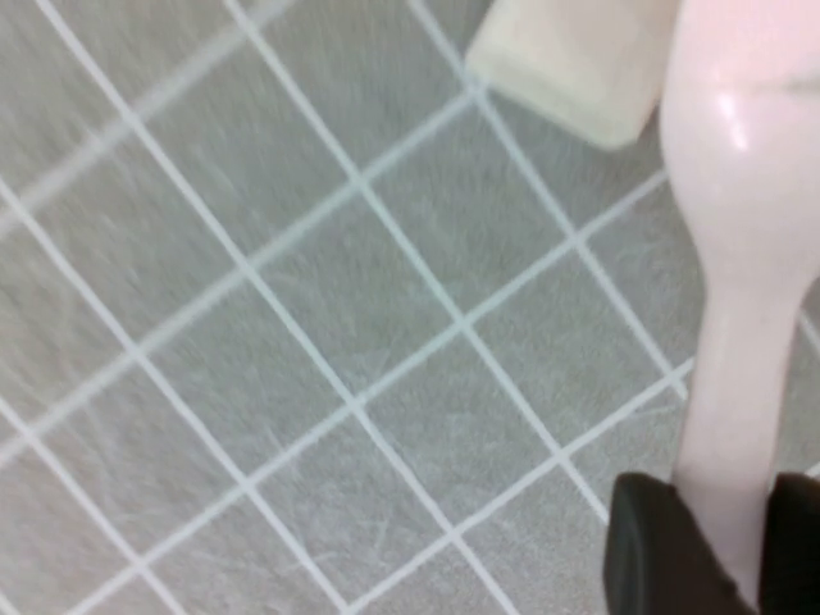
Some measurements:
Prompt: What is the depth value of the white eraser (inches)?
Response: roughly 8.2 in

